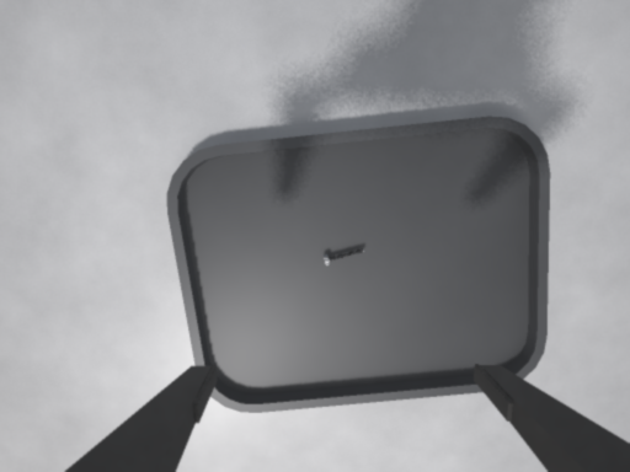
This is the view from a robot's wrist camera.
> For this image, determine the depth of the tray at x=380, y=302. Give it in centimeters.
25.4 cm
> Please tell me whether point x=46, y=403 or point x=555, y=127 is farther from the camera.
point x=46, y=403
> distance from camera to the bolt at x=345, y=255, in centimeters?
24.3 cm
> Please verify whether the lens is less than 10 cm from point x=533, y=242. True or false?
false
> From where the camera is, is point x=484, y=118 the more distant one compared to point x=426, y=402? True or false?
false
> Is point x=393, y=284 nearer than 20 cm to the camera or not? True or false?
false
> How far is the bolt at x=345, y=255 away from point x=555, y=127, in centimeters?
14.9 cm
